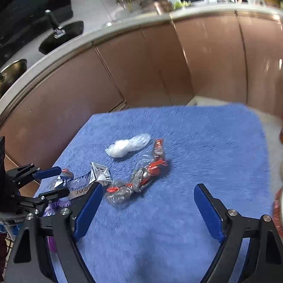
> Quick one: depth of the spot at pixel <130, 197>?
21.0 centimeters.
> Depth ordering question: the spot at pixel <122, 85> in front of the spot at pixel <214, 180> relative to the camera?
No.
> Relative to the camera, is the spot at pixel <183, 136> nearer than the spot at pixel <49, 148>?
Yes.
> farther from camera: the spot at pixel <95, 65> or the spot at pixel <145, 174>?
The spot at pixel <95, 65>.
